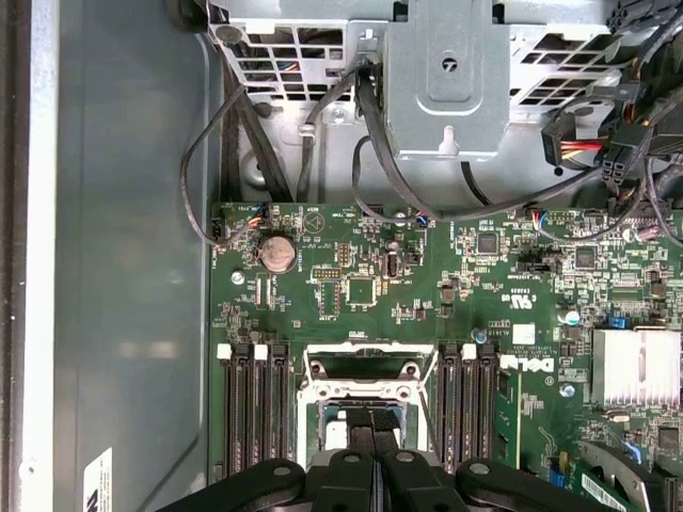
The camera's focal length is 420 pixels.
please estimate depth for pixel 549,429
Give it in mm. about 247mm
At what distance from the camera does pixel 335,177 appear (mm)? about 263mm
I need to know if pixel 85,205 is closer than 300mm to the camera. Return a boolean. true
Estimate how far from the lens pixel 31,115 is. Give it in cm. about 10.0cm
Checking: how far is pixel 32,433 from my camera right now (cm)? about 9.9cm
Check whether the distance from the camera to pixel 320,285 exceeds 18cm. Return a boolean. true
